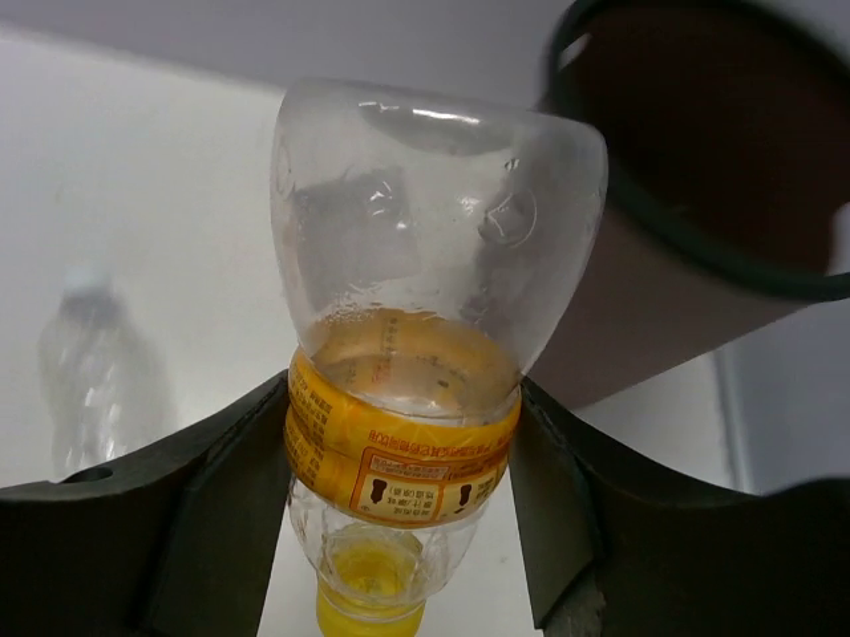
| the bin at (638,332) offset left or right of the gripper | right: 117 mm |
| lens-to-bin at (638,332) distance | 270 mm |
